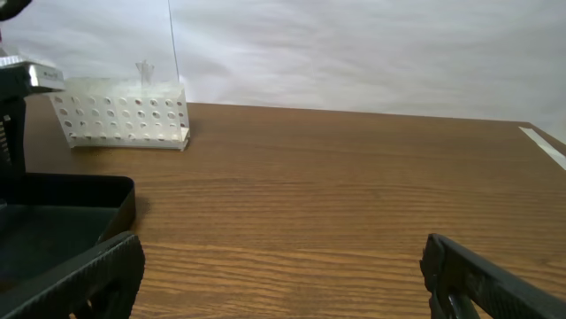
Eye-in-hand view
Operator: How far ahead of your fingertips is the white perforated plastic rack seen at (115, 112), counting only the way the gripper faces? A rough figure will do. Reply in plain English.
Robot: Depth-wise, along the approach, the white perforated plastic rack lies in front of the fingers by 339 millimeters.
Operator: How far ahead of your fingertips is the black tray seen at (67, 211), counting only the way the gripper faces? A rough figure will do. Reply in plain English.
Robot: Depth-wise, along the approach, the black tray lies in front of the fingers by 189 millimeters.
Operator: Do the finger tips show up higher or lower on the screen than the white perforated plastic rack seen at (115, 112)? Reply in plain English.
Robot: The finger tips are lower in the picture.
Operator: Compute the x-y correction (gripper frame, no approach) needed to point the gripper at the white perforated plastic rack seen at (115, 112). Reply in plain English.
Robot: The in-plane displacement from the gripper axis to the white perforated plastic rack seen at (115, 112) amounts to 257 millimeters left and 65 millimeters down.
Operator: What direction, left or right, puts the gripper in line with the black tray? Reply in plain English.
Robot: Relative to my fingers, the black tray is on my left.
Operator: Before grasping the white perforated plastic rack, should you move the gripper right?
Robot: No.
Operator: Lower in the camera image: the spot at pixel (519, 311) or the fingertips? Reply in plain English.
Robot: In the camera image, the spot at pixel (519, 311) appears lower than the fingertips.
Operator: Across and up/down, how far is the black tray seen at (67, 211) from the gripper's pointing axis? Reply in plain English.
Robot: To line the gripper up with the black tray seen at (67, 211) in its own frame, it should move 253 millimeters left and 135 millimeters down.
